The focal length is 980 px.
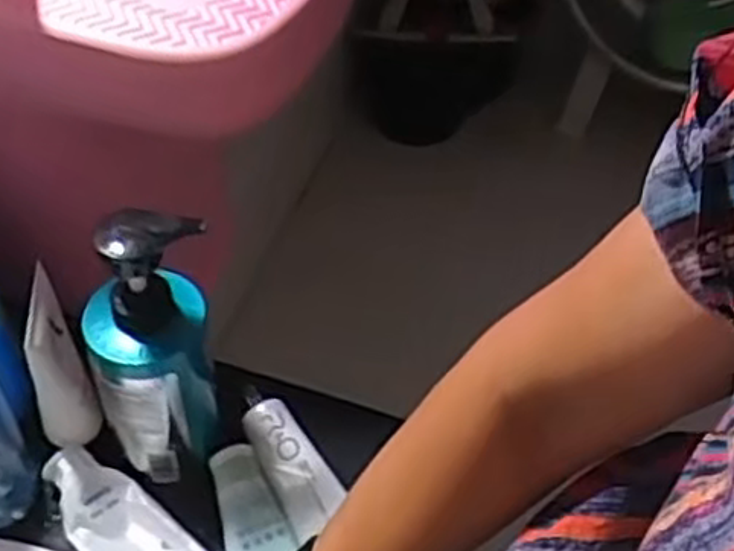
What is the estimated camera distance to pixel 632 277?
1.163 feet

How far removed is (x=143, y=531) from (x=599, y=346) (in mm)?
382

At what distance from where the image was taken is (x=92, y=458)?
675 mm

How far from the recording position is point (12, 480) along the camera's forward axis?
661mm

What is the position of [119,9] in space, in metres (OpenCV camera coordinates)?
(-0.136, -0.147, 0.541)

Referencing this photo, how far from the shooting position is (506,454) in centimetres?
42.6

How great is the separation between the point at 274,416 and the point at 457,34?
1.499m

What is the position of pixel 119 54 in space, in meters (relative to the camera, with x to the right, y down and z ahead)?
(-0.135, -0.121, 0.537)

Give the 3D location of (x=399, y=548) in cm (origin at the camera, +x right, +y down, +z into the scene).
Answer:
(1.5, 12.5, 45.5)

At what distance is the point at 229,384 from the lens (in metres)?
0.705

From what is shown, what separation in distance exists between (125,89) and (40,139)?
106 millimetres

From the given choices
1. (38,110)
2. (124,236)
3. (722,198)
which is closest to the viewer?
(722,198)

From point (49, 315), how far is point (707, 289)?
0.435 meters

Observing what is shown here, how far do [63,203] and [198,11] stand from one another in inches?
9.01

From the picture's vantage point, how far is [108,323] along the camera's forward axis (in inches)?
22.76

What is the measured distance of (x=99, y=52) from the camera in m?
0.538

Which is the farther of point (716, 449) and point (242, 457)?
point (242, 457)

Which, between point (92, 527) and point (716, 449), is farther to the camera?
point (92, 527)

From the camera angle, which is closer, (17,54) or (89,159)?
(17,54)

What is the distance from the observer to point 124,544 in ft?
2.101

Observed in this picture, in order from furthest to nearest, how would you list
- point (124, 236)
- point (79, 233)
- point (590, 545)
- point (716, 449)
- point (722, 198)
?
point (79, 233)
point (124, 236)
point (590, 545)
point (716, 449)
point (722, 198)

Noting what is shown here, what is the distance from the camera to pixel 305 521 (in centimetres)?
66.1

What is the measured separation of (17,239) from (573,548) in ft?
1.673
